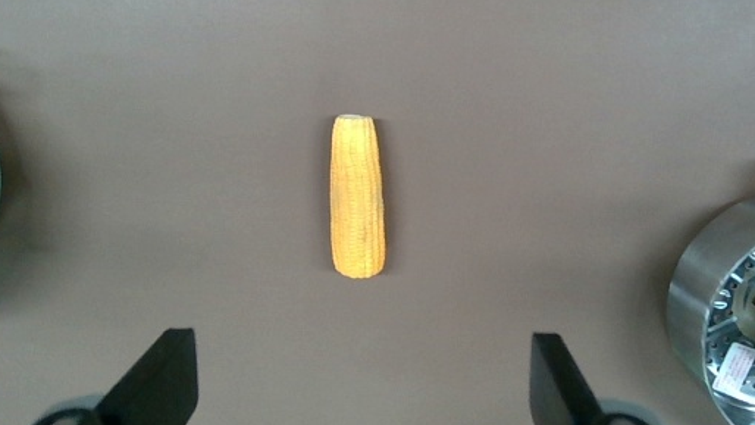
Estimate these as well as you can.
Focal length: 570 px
The Euclidean distance from the gripper fingertips to the corn is 14.3 inches.
